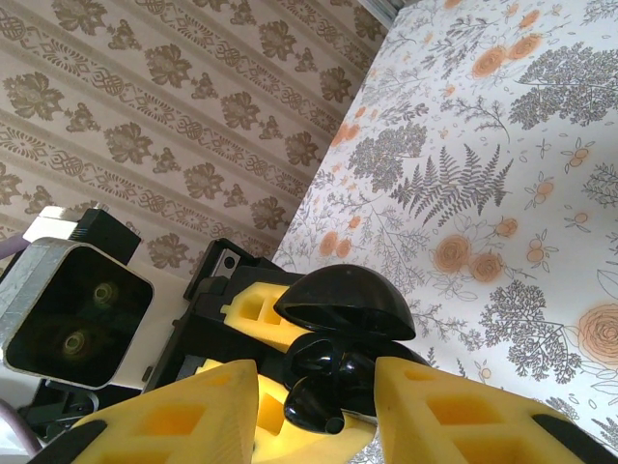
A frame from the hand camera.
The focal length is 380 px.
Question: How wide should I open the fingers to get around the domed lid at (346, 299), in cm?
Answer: Around 1.9cm.

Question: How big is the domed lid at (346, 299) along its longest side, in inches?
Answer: Around 1.3in.

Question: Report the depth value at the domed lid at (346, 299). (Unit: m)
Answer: Around 0.099m.

